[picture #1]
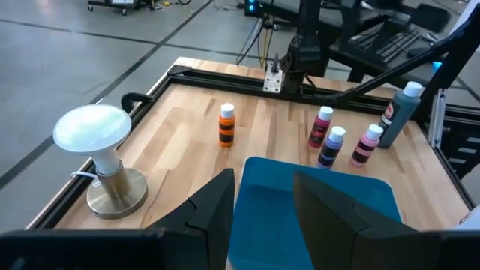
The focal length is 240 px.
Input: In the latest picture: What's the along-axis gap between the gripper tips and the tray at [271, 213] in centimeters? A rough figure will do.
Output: 27
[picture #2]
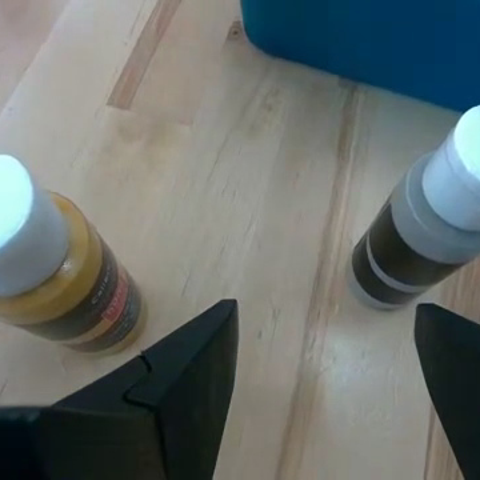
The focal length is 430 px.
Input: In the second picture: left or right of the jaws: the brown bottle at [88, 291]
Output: left
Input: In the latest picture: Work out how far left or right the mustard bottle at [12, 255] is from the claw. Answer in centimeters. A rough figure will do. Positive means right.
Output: -7
